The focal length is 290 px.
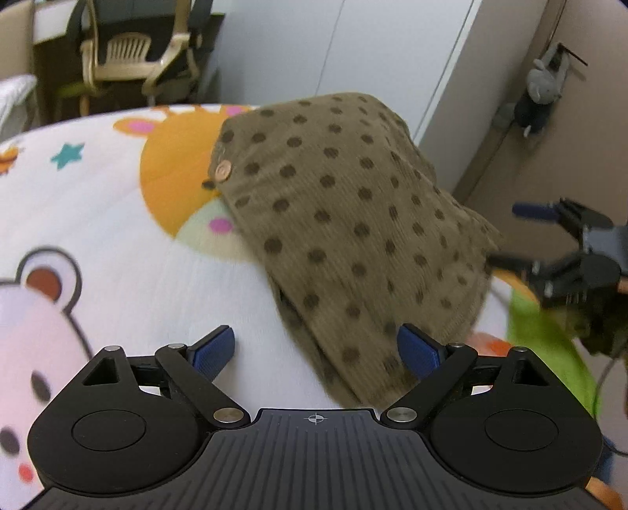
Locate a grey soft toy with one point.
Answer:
[544, 86]

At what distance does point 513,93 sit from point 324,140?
42.03 inches

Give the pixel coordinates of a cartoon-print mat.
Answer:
(98,220)

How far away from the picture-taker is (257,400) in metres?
0.144

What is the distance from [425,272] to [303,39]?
38.23 inches

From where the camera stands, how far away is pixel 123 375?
0.068 metres

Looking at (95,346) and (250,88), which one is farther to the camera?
(250,88)

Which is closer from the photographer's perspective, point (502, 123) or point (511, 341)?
point (511, 341)

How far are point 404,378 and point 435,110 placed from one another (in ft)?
2.196

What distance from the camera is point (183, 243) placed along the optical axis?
19.8 centimetres

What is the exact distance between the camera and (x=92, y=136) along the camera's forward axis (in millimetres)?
254

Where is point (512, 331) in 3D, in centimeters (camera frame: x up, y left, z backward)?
(-6.5, -18.1, -22.2)

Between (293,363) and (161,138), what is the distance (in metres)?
0.278

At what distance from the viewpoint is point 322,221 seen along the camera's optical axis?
0.563 feet

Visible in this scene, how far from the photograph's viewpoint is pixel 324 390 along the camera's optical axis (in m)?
0.152

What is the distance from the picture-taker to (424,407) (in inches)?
2.49

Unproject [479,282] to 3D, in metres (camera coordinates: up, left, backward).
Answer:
(-0.018, -0.140, -0.226)

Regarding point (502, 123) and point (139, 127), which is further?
point (502, 123)

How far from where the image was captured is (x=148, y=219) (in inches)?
8.03

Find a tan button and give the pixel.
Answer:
(222,172)
